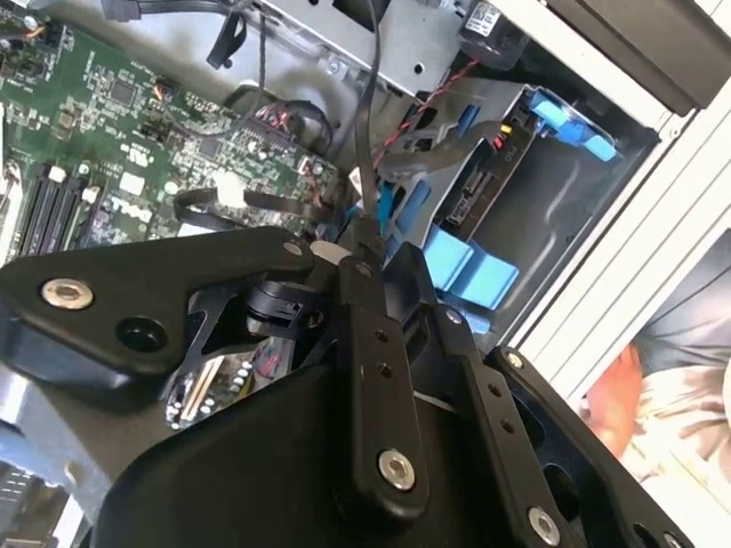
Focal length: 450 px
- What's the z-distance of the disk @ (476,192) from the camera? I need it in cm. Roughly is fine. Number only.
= 21
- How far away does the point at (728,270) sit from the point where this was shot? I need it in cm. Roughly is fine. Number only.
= 69
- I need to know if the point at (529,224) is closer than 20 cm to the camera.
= no
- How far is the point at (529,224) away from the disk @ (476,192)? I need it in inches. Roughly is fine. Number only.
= 3
